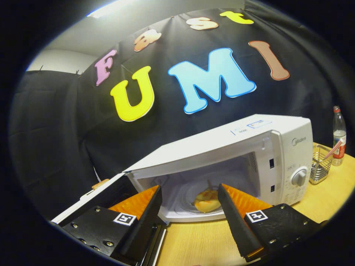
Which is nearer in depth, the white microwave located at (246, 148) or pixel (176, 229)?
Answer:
The white microwave located at (246, 148).
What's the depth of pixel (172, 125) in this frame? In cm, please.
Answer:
58.4 cm.
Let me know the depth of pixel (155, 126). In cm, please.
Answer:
60.9 cm.
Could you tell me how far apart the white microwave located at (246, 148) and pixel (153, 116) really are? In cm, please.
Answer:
52.1 cm.
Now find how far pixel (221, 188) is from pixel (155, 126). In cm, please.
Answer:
52.2 cm.
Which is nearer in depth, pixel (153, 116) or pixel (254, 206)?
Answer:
Pixel (254, 206).
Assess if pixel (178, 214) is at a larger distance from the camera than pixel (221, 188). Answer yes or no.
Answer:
Yes.
